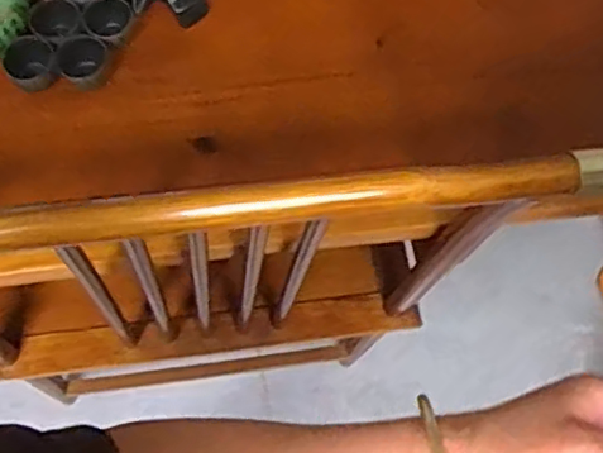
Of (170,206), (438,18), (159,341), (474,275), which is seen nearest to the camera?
(170,206)

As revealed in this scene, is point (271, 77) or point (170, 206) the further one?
point (271, 77)

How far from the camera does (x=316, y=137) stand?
2.636 ft

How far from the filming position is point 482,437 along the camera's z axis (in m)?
0.348

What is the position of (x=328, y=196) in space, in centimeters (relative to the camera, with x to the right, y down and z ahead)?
(1.9, -2.4, 53.3)

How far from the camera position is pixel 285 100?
81.2 centimetres

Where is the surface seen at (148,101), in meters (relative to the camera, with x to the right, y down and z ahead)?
(-0.172, -0.141, 0.786)

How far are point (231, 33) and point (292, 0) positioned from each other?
0.090m

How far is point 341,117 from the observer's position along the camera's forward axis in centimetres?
81.3

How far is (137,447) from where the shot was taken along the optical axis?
0.377 m

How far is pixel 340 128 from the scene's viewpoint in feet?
2.661

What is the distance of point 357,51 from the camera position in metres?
0.839

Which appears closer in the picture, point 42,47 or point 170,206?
point 170,206

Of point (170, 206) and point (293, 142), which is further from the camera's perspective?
point (293, 142)

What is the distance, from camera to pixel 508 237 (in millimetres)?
1381

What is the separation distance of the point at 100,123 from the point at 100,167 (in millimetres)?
50

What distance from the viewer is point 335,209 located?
538mm

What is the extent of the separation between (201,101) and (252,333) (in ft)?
1.162

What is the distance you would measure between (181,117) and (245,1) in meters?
0.181

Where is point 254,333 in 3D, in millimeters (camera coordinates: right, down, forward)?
(-66, 142, 1009)

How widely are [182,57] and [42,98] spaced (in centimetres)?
16.4

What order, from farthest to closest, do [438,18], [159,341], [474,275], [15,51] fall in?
[474,275], [159,341], [438,18], [15,51]

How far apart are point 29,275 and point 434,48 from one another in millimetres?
522
